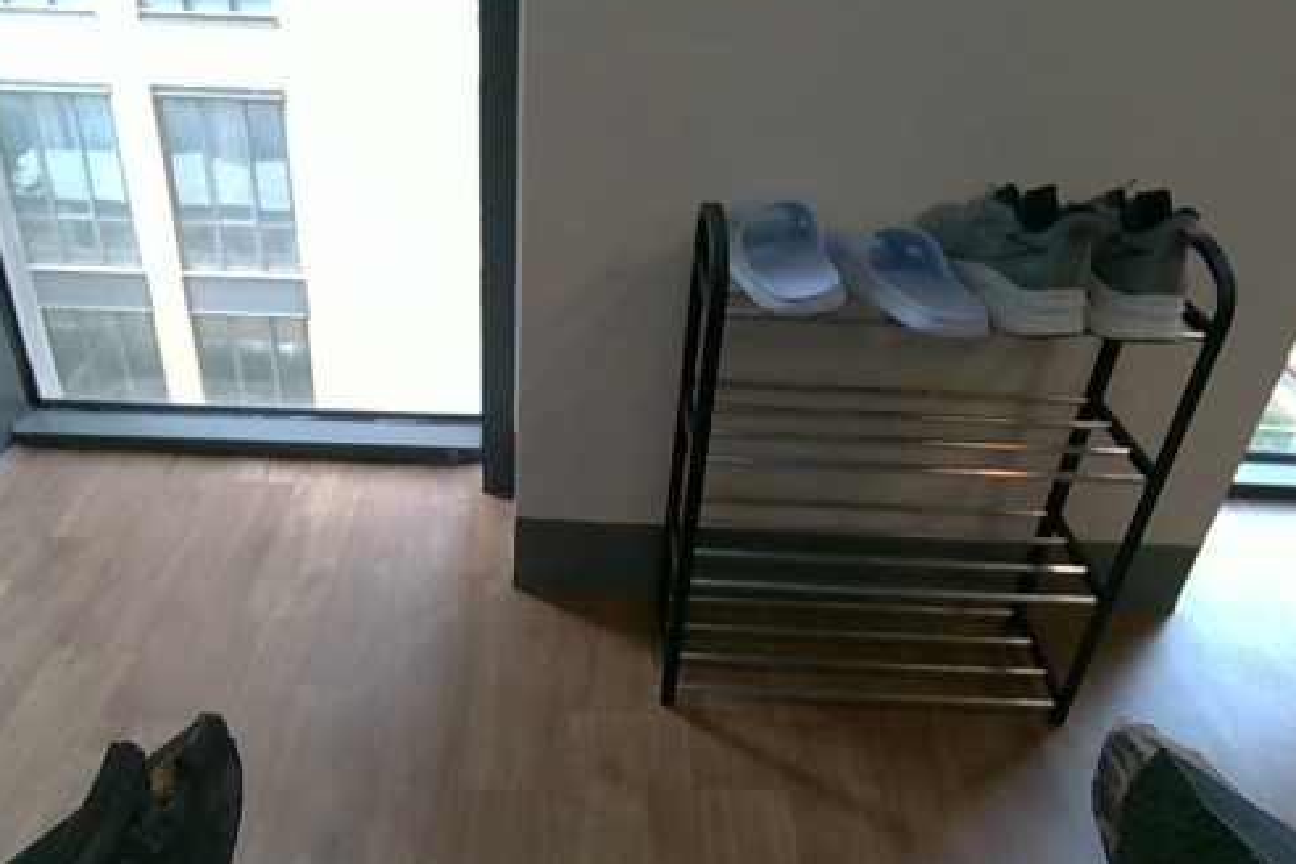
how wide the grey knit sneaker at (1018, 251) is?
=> 11.9 centimeters.
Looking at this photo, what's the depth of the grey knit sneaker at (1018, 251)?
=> 92.3 centimeters.
